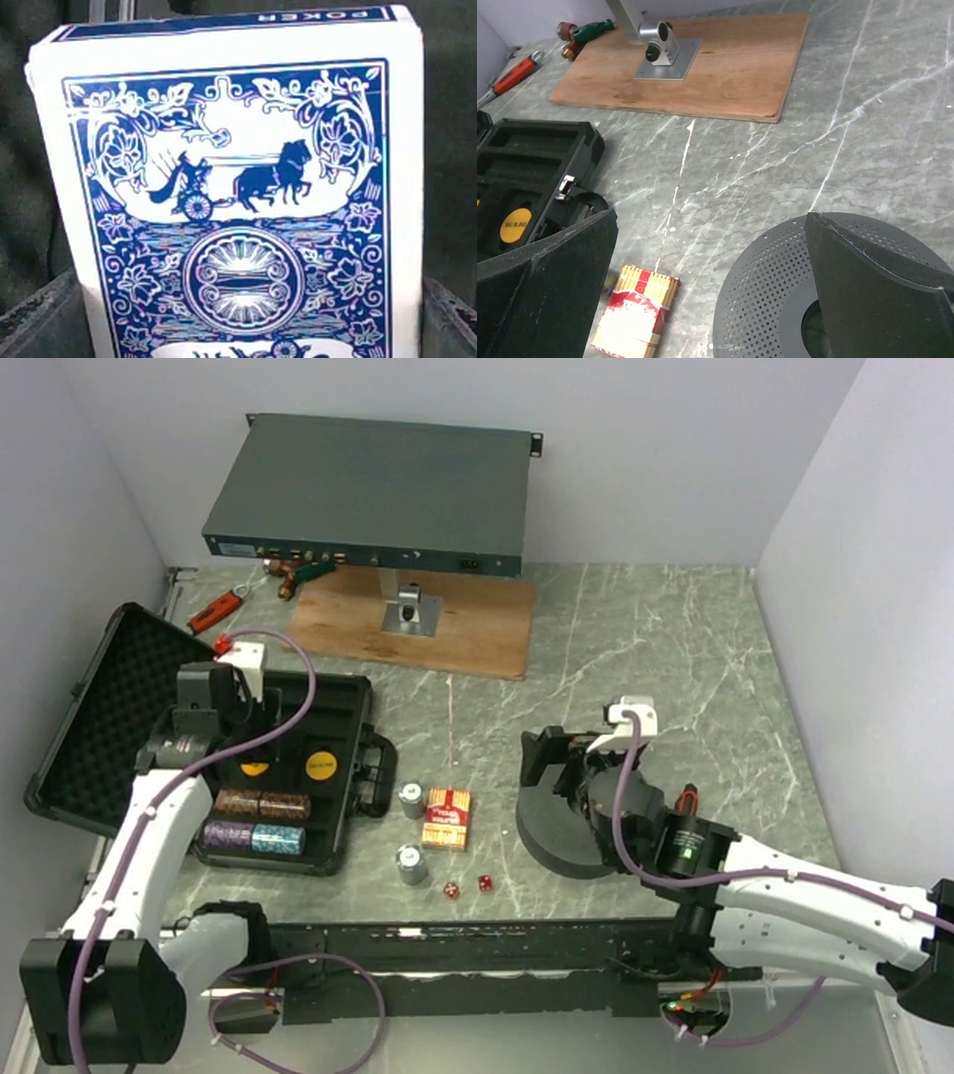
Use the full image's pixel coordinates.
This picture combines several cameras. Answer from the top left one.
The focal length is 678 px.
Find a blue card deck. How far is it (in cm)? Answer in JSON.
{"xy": [233, 221], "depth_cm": 11.8}
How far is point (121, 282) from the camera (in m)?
0.12
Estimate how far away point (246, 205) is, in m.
0.12
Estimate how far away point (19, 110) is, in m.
0.22
